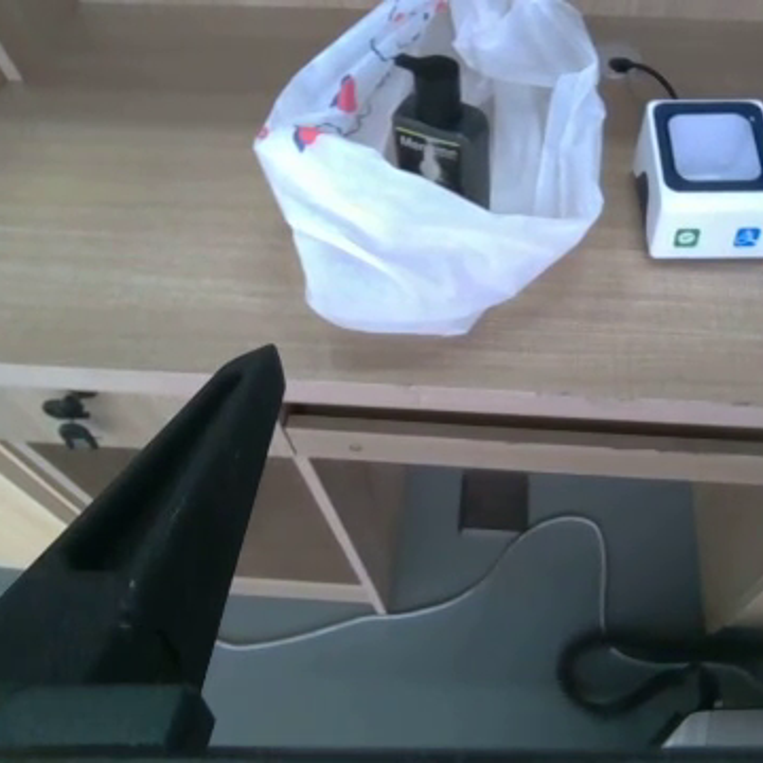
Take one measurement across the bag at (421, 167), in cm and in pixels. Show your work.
Actual size ≈ 23.7 cm
Edges: (263, 167), (598, 167)
Apparent size = 598 − 263 = 335 px
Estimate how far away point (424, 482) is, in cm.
123.8
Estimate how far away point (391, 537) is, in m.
1.09
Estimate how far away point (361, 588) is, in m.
1.03
